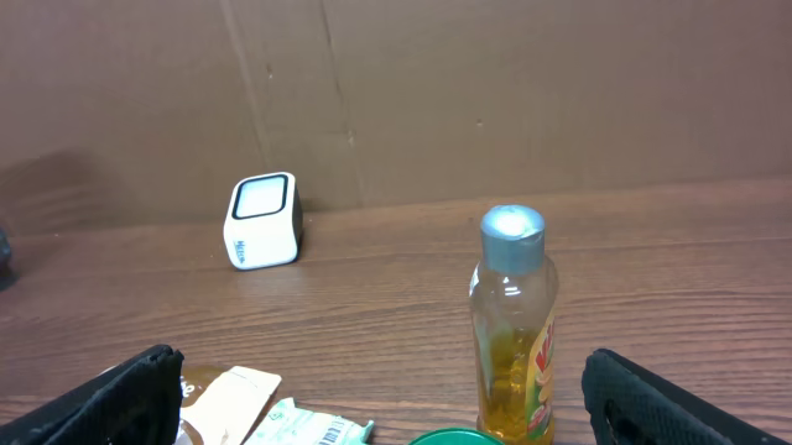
**From the tips of the fingers, how far forward along the approach axis is the brown packet in centimeters? Roughly is fine.**
Something like 16cm.

**Please say distance from gripper finger tip until the bottle at 515,278. I need it in centimeters. Roughly is fine.**
Close to 12cm.

**Check the wrist cam and decide if the hand goes up or down to aim at the brown packet.**
Move down in the image.

**gripper to the brown packet: go left or go right?**
The brown packet? left.

